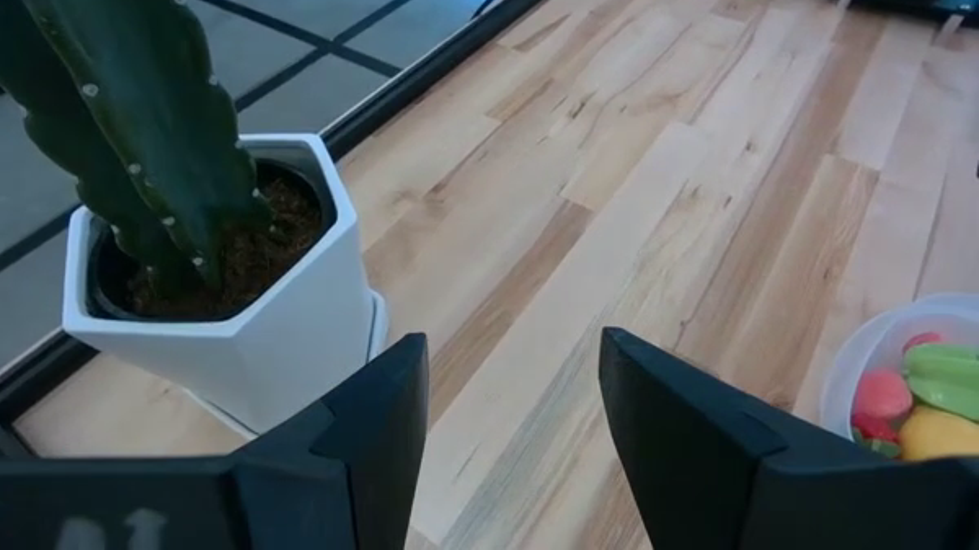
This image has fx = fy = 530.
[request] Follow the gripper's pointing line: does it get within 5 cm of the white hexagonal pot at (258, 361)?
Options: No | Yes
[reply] No
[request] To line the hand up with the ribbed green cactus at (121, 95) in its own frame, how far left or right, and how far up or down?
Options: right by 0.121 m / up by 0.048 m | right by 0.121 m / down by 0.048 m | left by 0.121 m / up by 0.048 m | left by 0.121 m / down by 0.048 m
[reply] left by 0.121 m / up by 0.048 m
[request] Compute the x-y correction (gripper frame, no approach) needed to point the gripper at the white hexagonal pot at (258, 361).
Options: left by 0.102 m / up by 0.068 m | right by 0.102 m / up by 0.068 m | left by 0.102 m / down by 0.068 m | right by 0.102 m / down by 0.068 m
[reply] left by 0.102 m / down by 0.068 m
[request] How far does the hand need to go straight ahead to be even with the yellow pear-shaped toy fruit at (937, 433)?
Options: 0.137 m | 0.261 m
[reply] 0.137 m
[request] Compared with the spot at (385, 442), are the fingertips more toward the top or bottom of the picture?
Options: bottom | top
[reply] top
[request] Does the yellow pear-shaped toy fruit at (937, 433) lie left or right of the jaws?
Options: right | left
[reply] right
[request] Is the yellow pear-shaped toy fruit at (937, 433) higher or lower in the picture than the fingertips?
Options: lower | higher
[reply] lower
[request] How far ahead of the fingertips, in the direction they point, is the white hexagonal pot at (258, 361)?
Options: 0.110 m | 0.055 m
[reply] 0.110 m
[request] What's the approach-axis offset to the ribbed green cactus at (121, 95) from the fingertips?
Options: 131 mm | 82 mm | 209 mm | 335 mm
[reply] 82 mm
